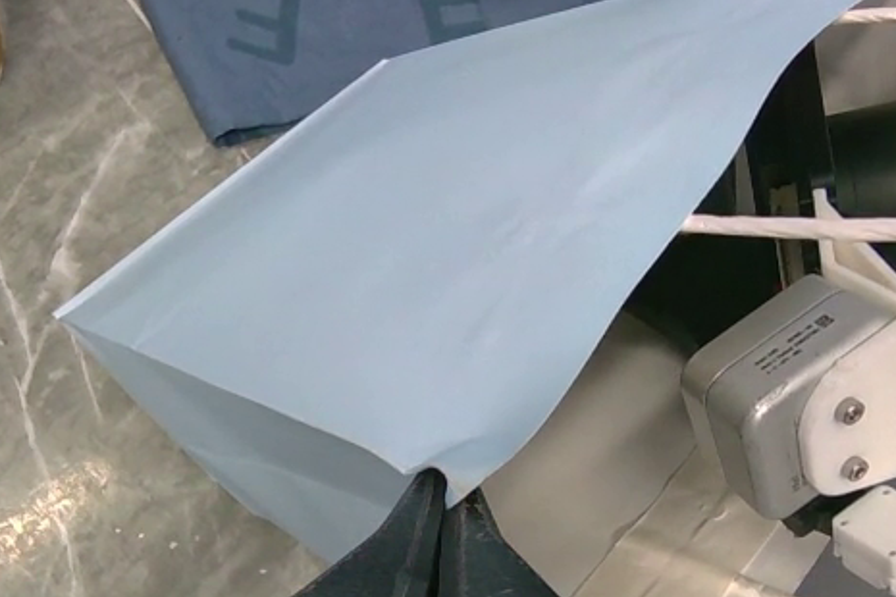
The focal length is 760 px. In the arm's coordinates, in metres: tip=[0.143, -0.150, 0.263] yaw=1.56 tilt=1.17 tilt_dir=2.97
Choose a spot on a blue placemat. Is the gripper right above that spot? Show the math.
Blue placemat: pixel (266, 29)
Where the gripper would land: (295, 556)
Gap right in the picture ≈ -0.040 m
Gap up in the picture ≈ 0.292 m
Picture right, in the arm's axes = (cos(yaw), sin(yaw)) = (cos(1.56), sin(1.56)) = (0.011, 1.000)
Picture up, in the arm's axes = (-sin(yaw), cos(yaw)) = (-1.000, 0.011)
Move = gap right × picture right + gap up × picture up = -0.040 × (0.011, 1.000) + 0.292 × (-1.000, 0.011) = (-0.292, -0.037) m
New position = tip + move = (0.143, -0.150) + (-0.292, -0.037) = (-0.149, -0.187) m
Distance to move = √((-0.292)² + (-0.037)²) = 0.294 m
Lined up (within 0.02 m)? 0.294 ≥ 0.02, so no
